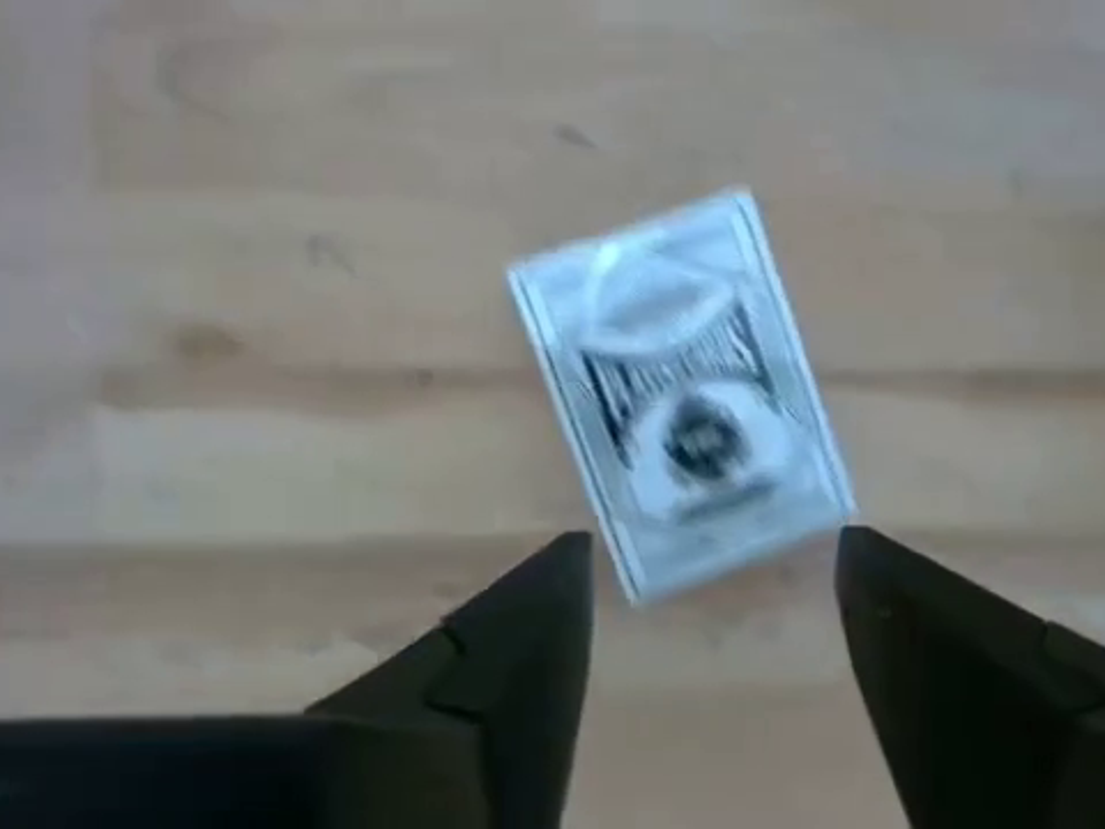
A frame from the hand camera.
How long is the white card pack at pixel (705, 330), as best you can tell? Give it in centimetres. Approximately 9.8 cm.
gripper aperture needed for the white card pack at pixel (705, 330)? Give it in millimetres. Approximately 69 mm.
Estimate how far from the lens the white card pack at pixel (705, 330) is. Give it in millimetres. Approximately 199 mm.
